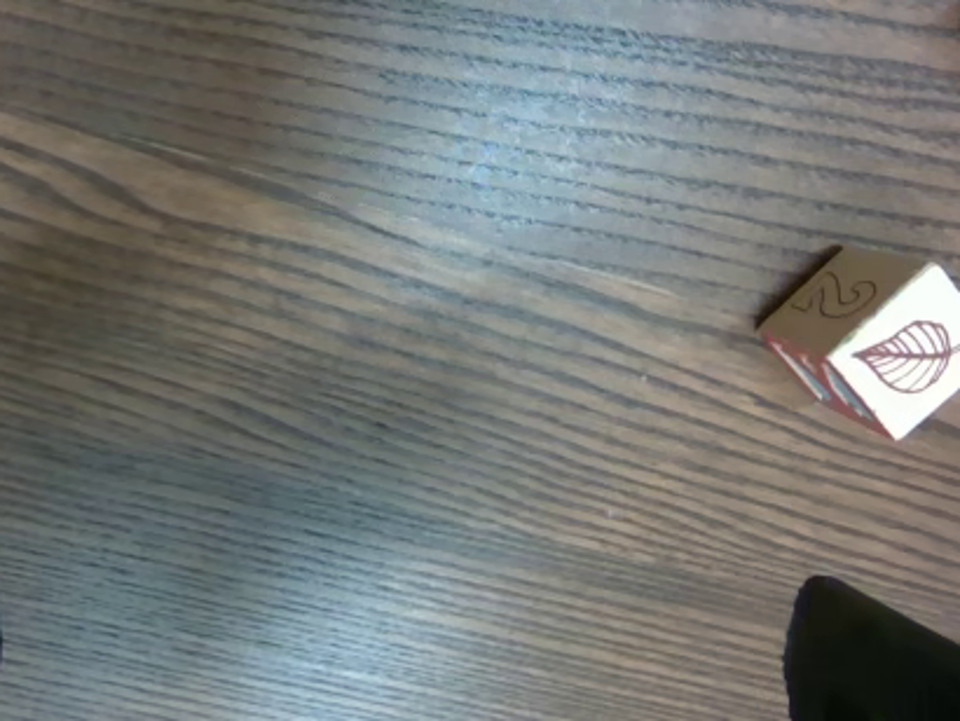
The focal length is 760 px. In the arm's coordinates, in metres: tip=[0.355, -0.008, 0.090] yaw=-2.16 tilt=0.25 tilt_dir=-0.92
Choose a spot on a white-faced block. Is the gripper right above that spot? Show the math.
White-faced block: pixel (881, 338)
Where the gripper would land: (347, 397)
Error right in the picture: about 0.115 m
Error up in the picture: about 0.020 m
Picture right, in the arm's axes = (cos(yaw), sin(yaw)) = (cos(-2.16), sin(-2.16)) = (-0.556, -0.831)
Picture up, in the arm's axes = (-sin(yaw), cos(yaw)) = (0.831, -0.556)
Move = error right * picture right + error up * picture up = 0.115 * (-0.556, -0.831) + 0.020 * (0.831, -0.556) = (-0.047, -0.107) m
Target = tip + move = (0.355, -0.008) + (-0.047, -0.107) = (0.308, -0.115) m
Distance to move = sqrt((-0.047)^2 + (-0.107)^2) = 0.117 m
Lined up (within 0.02 m)? 0.117 >= 0.02, so no
